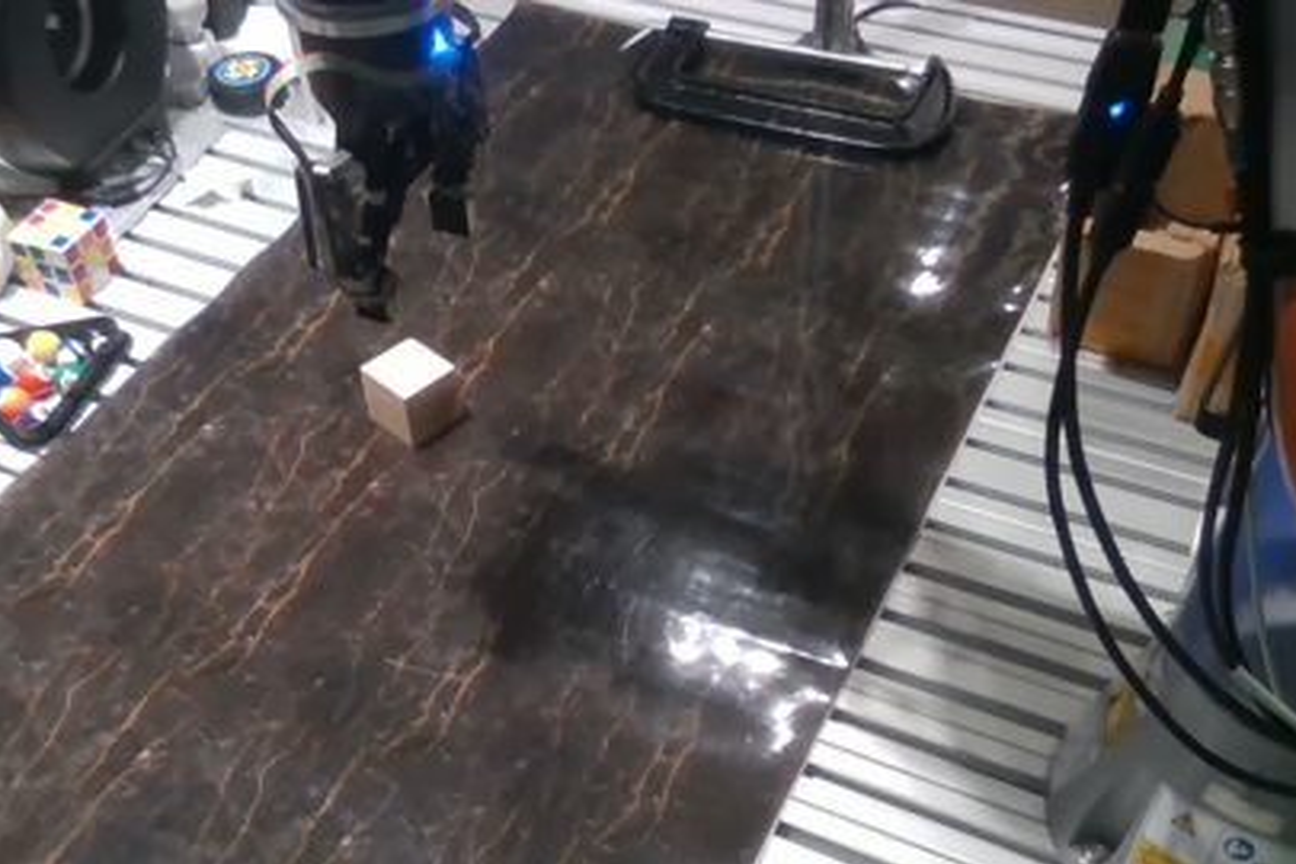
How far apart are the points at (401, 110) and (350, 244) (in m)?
0.071
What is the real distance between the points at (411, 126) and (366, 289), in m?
0.087
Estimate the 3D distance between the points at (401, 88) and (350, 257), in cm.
8.8
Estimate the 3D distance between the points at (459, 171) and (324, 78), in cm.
12.7
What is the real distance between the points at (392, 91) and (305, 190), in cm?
6.5
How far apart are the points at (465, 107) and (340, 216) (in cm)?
12.8
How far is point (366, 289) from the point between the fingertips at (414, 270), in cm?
5.9
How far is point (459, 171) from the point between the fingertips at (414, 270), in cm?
6.1
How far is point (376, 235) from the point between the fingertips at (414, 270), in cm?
7.1
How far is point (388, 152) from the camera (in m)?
0.754
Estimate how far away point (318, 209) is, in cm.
74.0
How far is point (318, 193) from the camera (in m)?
0.728
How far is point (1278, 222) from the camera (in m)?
0.493
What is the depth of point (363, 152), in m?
0.737
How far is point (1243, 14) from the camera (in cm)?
49.3
